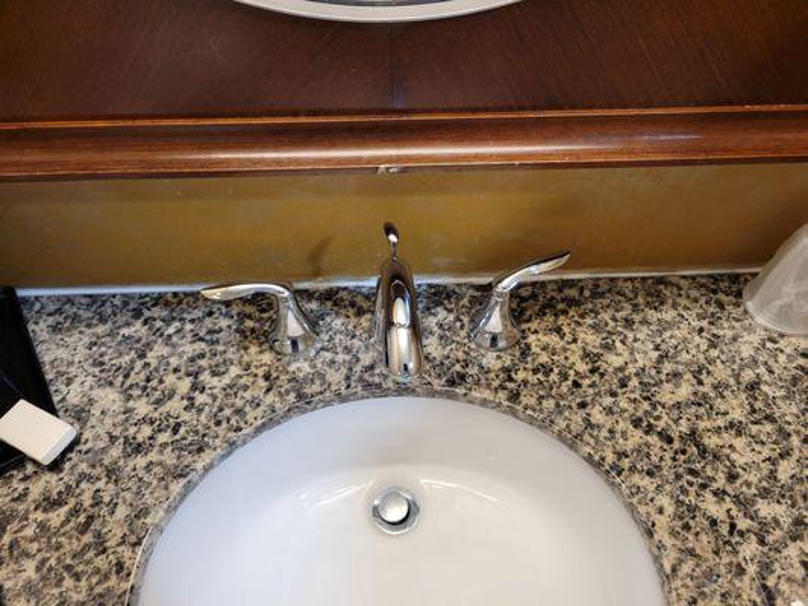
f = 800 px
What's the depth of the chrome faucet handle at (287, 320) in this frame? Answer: It's about 78 centimetres away.
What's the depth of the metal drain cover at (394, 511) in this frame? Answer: It's about 81 centimetres away.
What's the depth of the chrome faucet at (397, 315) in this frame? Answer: It's about 69 centimetres away.
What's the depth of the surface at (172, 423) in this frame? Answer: It's about 76 centimetres away.
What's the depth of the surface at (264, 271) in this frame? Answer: It's about 86 centimetres away.
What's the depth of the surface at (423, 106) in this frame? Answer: It's about 69 centimetres away.
